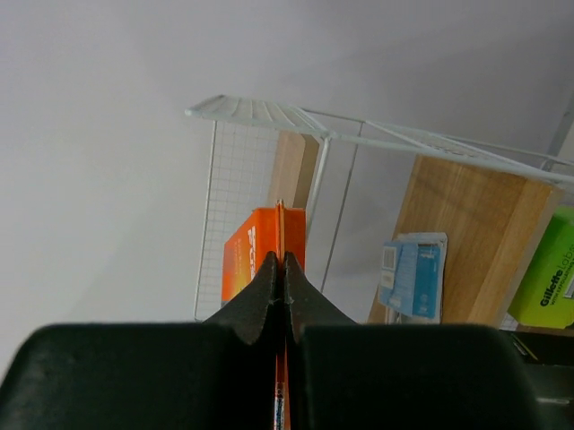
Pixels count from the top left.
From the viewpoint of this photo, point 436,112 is 49.9 cm away.
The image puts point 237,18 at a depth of 44.0 cm.
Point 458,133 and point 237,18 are 34.9 cm apart.
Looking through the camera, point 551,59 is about 48.0 cm away.
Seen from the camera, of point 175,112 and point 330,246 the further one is point 330,246.
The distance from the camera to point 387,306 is 37.5 cm.
